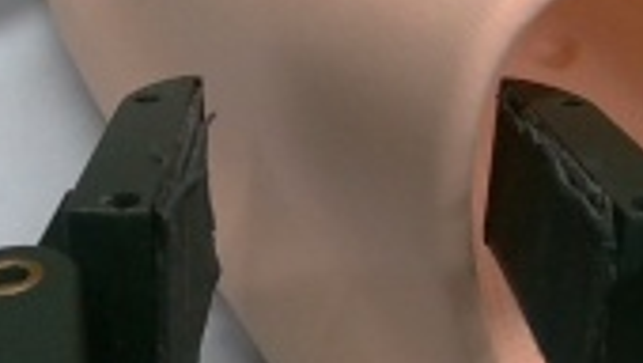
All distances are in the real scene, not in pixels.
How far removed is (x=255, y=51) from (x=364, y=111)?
0.066 ft

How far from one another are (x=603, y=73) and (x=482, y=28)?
3.61 inches

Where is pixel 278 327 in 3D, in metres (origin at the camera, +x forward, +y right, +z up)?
(0.114, -0.006, -0.020)

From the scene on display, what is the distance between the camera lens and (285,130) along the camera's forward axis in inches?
3.76

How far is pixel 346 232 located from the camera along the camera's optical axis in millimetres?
92

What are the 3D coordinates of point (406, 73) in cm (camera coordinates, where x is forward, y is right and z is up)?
(7.9, 0.8, 1.0)

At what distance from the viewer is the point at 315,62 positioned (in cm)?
8.9

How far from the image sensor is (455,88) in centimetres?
7.5

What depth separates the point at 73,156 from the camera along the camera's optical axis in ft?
0.51

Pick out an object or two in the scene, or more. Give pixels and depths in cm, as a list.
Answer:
- pink slide sandal (406, 28): 7.9 cm

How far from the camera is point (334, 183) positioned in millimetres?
91

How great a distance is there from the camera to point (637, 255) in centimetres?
7.6

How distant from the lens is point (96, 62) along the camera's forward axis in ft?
0.46

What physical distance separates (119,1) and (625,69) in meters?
0.09

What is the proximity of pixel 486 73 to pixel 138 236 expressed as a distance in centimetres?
3.5
